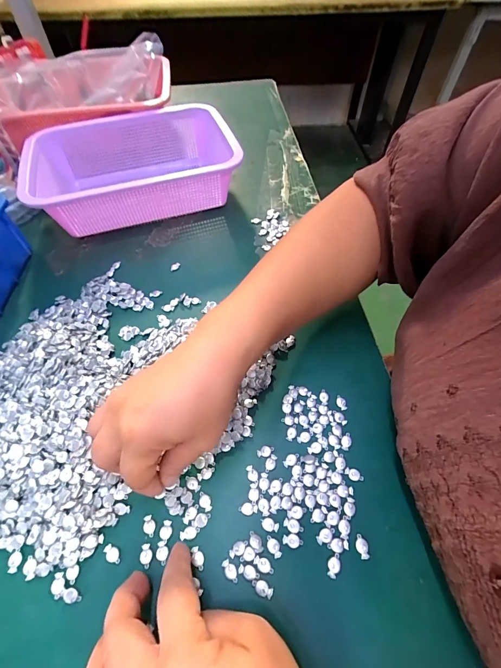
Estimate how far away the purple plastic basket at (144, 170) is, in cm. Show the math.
Edge pixels: (16, 195), (240, 146)
True span ≈ 32.1 cm
Span in the image = √((240 - 16)² + (195 - 146)²) = 229 px
Focal length ≈ 310 px
Depth = focal length × true span / span in the image = 310 × 32.1 / 229 = 43.5 cm
